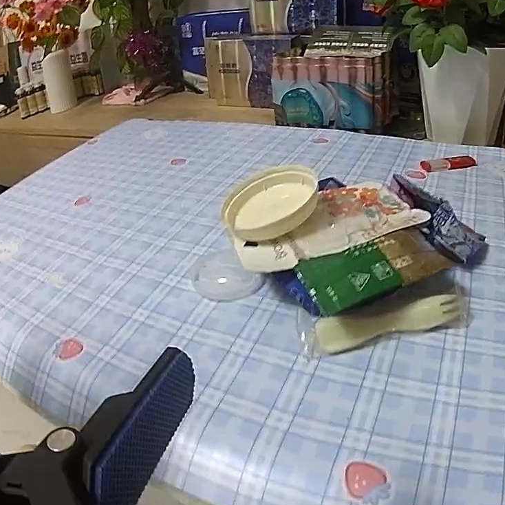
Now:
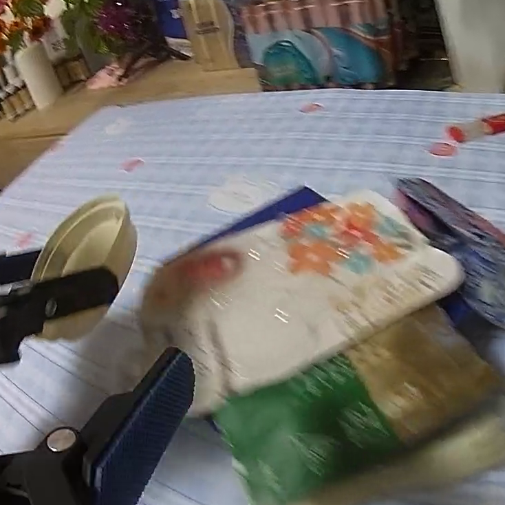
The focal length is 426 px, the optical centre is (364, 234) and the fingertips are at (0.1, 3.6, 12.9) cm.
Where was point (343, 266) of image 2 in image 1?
[362, 214]
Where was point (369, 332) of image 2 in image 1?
[383, 235]
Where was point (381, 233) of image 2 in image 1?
[383, 202]
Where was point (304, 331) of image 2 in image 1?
[344, 237]
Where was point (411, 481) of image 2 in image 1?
[404, 324]
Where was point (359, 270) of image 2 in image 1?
[372, 216]
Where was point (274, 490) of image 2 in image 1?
[332, 300]
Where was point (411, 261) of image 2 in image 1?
[402, 214]
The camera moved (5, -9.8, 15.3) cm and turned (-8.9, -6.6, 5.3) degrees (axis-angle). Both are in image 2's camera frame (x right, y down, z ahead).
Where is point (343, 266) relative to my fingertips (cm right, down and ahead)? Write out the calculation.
Match in image 1: (362, 214)
Lens distortion: small
Without the rotation = (362, 214) rotated by (8.9, 6.6, -5.3) degrees = (407, 144)
Shift in y = 144 - 266 = -122 px
Pixels from centre = 144 - 234 = -90 px
Depth = (focal length * move down - pixels from centre * move ahead) / shift = (426 * (-9.8) - (-90) * 15.3) / (-122) = (-4174.8 - (-1377)) / (-122) = -2797.8 / (-122) = 22.9 cm
Right of the camera = (x - centre x) * depth / focal length = (343 - 364) * 22.9 / 426 = -1.1 cm
Down from the camera = (y - centre y) * depth / focal length = (266 - 234) * 22.9 / 426 = 1.7 cm
Offset = (right, down, depth) - fingertips = (-1.1, 1.7, 22.9) - (0.1, 3.6, 12.9) = (-1.2, -1.9, 10.0) cm
Would closing now pinch that exact spot? no
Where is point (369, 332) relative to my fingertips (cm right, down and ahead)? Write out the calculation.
Match in image 1: (383, 235)
Lens distortion: small
Without the rotation = (383, 235) rotated by (8.9, 6.6, -5.3) degrees = (430, 164)
Shift in y = 164 - 332 = -168 px
Pixels from centre = 164 - 234 = -70 px
Depth = (focal length * move down - pixels from centre * move ahead) / shift = (426 * (-9.8) - (-70) * 15.3) / (-168) = (-4174.8 - (-1071)) / (-168) = -3103.8 / (-168) = 18.5 cm
Right of the camera = (x - centre x) * depth / focal length = (369 - 364) * 18.5 / 426 = 0.2 cm
Down from the camera = (y - centre y) * depth / focal length = (332 - 234) * 18.5 / 426 = 4.3 cm
Offset = (right, down, depth) - fingertips = (0.2, 4.3, 18.5) - (0.1, 3.6, 12.9) = (0.1, 0.7, 5.6) cm
Would closing now pinch that exact spot? no
